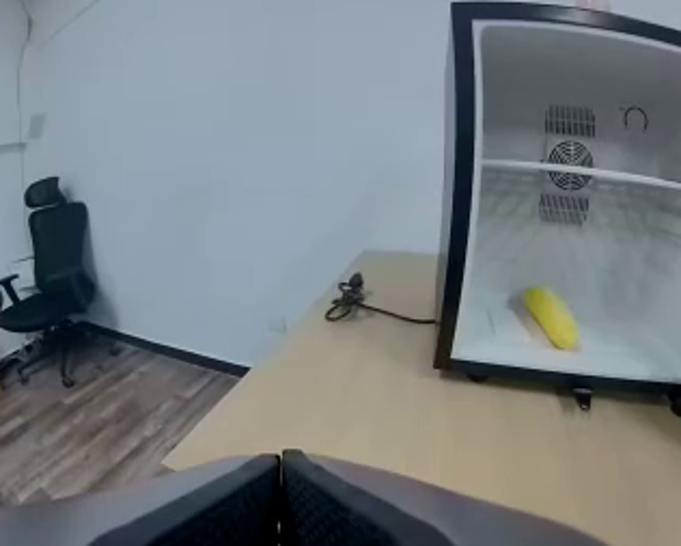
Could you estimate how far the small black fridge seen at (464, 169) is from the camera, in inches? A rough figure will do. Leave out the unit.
14
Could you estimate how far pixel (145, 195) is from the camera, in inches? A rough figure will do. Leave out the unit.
55
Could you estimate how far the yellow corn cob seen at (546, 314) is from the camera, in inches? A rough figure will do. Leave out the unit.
18
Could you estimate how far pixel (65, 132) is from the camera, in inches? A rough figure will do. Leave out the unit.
56
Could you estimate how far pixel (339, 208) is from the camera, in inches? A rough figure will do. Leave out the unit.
46
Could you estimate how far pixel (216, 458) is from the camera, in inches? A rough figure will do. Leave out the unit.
12
